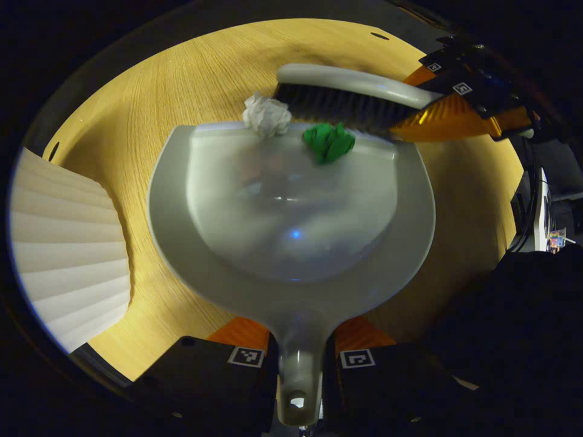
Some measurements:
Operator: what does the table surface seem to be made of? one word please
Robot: wood
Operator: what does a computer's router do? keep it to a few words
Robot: directs data between networks
Operator: What's the camera's distance to point x=325, y=227?
Robot: 14 cm.
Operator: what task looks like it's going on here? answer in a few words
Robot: sweeping up crumpled scraps
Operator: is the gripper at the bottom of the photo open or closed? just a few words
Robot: closed around a handle
Operator: Compute the depth of point x=394, y=176 in camera coordinates.
Robot: 14 cm.
